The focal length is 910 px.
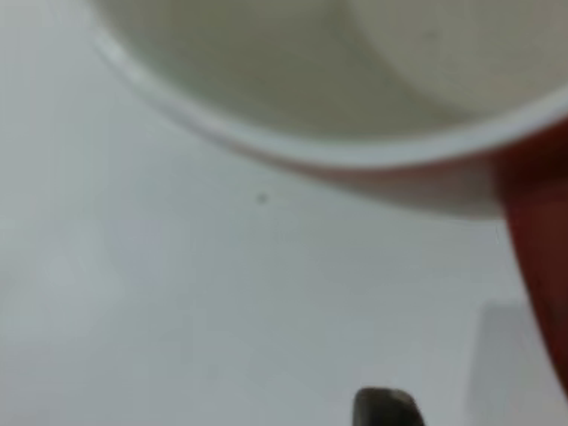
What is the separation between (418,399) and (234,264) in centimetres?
4.1

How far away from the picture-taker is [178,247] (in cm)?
17.7

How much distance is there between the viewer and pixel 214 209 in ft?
0.567

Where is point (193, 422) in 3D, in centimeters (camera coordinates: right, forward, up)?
(-1.8, 17.8, -4.1)

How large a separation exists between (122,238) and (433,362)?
67 mm

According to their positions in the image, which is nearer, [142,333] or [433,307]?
[433,307]

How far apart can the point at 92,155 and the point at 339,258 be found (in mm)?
59

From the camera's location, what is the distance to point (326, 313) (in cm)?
16.4

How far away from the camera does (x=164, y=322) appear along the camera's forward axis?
0.179 meters

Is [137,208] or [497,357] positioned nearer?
[497,357]

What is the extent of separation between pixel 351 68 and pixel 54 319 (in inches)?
3.26

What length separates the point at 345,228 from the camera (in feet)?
0.526

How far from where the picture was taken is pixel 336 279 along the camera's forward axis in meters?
0.162

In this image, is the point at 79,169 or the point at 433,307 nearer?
the point at 433,307

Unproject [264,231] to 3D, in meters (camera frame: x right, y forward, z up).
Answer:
(-0.004, 0.167, -0.003)

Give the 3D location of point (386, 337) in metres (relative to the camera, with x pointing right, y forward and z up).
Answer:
(0.017, 0.159, -0.021)

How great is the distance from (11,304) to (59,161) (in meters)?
0.034

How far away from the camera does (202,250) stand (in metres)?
0.174

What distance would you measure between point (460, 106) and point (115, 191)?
0.071 metres

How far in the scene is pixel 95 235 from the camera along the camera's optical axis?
0.187m

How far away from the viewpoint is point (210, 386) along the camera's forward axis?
176 millimetres
